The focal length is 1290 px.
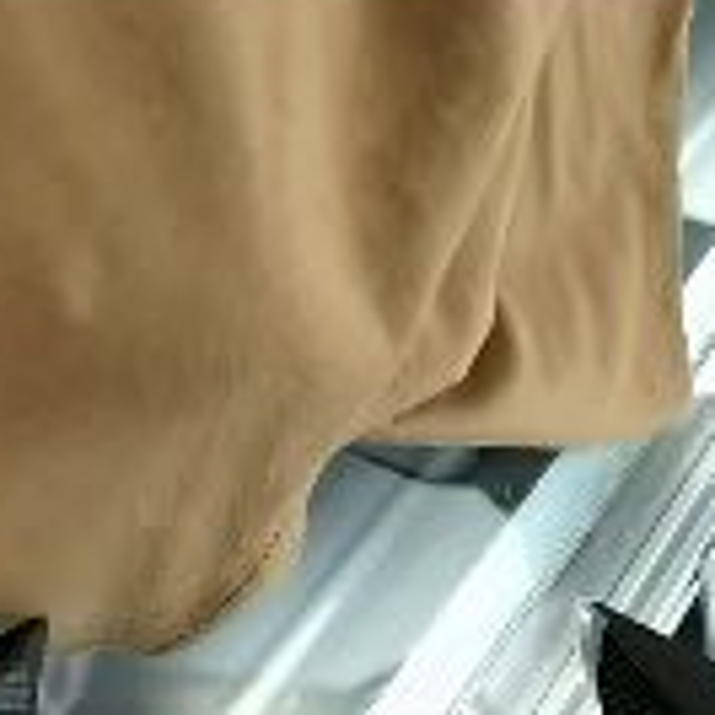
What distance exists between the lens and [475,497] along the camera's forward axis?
0.376 metres

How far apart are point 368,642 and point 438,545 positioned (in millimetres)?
36

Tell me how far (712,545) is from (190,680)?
0.793ft

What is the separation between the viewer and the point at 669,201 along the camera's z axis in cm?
39.5

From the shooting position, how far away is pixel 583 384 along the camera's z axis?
36.0 cm

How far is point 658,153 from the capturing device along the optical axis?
0.391m

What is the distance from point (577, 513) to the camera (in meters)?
0.418

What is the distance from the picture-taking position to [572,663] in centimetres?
43.9

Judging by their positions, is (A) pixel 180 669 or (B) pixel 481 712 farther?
(B) pixel 481 712

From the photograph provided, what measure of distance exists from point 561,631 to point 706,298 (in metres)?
0.129

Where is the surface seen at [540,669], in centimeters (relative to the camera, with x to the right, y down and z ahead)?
(6.1, 10.5, 42.9)

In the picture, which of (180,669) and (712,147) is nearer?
(180,669)

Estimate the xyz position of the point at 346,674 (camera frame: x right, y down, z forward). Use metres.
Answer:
(-0.003, 0.085, 0.340)

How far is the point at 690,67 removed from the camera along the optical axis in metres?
0.440

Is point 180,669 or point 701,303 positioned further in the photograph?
point 701,303

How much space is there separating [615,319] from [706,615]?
167 millimetres

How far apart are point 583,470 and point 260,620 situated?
138 millimetres

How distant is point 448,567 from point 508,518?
0.089 ft

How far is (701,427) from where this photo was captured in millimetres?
492

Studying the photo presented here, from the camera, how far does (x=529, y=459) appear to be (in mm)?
390

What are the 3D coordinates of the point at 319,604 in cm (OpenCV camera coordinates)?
(-1.0, 6.5, 33.5)
